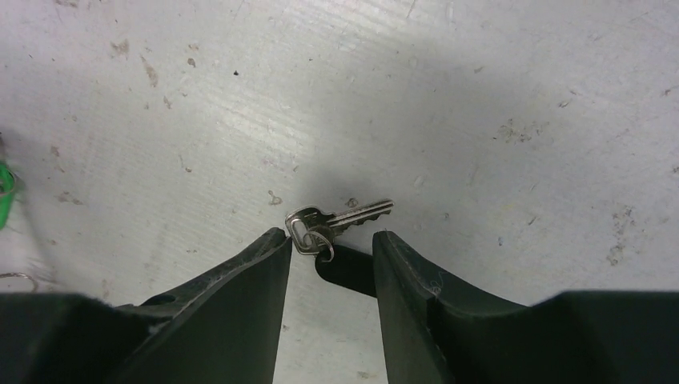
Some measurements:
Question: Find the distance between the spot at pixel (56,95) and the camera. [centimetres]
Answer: 16.4

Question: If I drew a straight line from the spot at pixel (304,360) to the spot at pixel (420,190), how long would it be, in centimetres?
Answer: 12.4

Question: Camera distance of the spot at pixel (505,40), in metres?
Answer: 0.132

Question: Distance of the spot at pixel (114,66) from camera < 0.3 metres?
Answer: yes

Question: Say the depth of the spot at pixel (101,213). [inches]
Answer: 7.3

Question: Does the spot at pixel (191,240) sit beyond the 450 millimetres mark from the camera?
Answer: no

